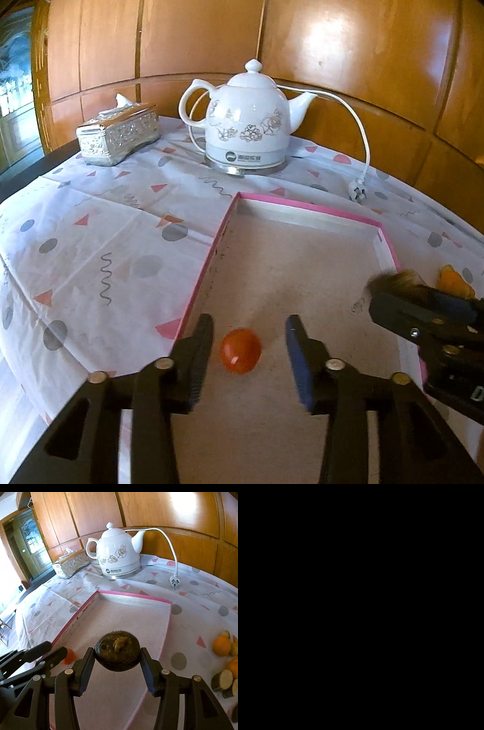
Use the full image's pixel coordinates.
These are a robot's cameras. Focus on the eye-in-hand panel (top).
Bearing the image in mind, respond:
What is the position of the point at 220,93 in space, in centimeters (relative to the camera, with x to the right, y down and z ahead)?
(-3.6, -24.1, 31.1)

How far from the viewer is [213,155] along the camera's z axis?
0.370 metres

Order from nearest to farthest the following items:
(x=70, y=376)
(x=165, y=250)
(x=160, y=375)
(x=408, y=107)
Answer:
(x=160, y=375) < (x=70, y=376) < (x=165, y=250) < (x=408, y=107)

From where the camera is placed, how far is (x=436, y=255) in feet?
0.882

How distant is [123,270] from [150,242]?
4.6 centimetres

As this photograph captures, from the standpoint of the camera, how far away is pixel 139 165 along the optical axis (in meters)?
0.388

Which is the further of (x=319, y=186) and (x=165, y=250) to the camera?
(x=319, y=186)

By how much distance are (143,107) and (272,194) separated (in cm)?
36.3

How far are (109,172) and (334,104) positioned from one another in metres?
0.463

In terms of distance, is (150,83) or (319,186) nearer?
(319,186)

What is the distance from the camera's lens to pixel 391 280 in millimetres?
117

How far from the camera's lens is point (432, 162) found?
0.340m

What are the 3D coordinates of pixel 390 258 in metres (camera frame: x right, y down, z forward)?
(0.161, 0.015, 0.211)

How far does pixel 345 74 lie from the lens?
32.8 centimetres

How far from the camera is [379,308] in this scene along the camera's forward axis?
0.110m

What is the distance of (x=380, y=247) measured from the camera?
23.5cm

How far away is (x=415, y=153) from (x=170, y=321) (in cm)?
52.7
